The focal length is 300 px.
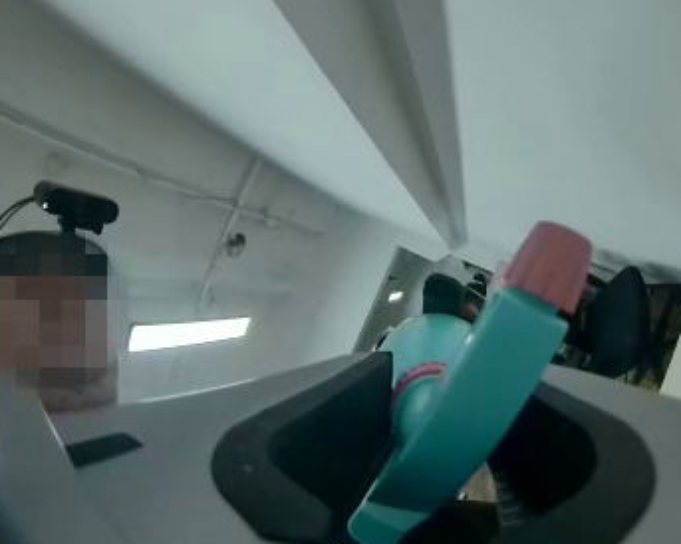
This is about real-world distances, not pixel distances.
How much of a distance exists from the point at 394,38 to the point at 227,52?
354 mm

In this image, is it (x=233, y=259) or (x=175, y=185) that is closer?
(x=175, y=185)

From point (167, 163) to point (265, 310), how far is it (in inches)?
92.30

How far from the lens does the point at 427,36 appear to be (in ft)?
1.433

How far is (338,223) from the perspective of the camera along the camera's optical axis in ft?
12.906

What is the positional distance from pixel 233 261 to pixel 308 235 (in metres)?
1.184

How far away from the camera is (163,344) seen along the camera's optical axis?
2.197 meters

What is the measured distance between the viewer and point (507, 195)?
1063 mm

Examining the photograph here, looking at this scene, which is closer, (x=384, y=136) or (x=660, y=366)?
(x=384, y=136)

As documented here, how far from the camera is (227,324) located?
2.735 m

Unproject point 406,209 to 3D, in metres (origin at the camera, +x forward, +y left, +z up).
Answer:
(1.566, -0.345, 0.334)

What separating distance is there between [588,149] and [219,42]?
843 millimetres

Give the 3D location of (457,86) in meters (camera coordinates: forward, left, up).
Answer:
(0.542, -0.242, 0.409)

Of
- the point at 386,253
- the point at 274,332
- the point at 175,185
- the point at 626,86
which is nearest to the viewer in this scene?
the point at 626,86

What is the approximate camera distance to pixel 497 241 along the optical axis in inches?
87.09

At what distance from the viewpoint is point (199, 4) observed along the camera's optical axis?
1.248ft

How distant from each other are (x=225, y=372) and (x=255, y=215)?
2375 mm

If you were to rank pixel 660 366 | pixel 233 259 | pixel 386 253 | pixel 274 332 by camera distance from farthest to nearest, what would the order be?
pixel 274 332 → pixel 386 253 → pixel 233 259 → pixel 660 366

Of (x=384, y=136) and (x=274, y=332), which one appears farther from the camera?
(x=274, y=332)

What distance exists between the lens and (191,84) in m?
0.964

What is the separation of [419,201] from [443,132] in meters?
0.471

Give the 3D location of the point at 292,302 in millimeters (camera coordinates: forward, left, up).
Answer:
(4164, 634, -410)

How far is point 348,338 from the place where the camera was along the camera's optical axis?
3886mm
